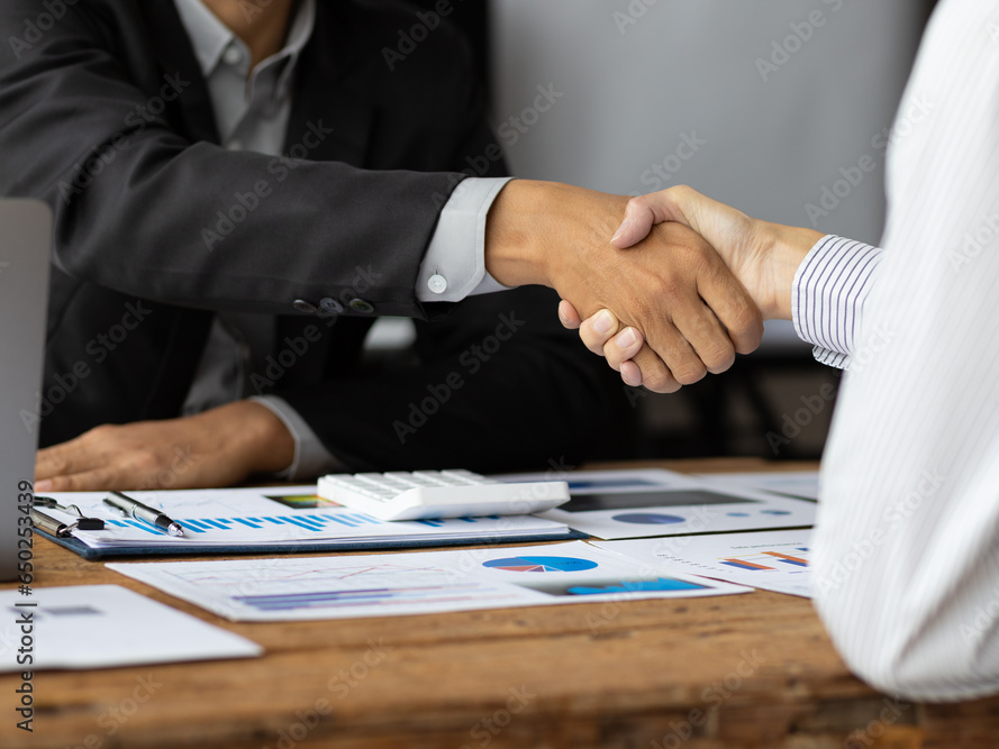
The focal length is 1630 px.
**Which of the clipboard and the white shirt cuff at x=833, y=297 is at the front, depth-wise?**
the clipboard

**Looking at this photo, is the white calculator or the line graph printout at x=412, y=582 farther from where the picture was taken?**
the white calculator

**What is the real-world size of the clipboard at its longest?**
29 centimetres

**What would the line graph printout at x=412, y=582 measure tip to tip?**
31 centimetres

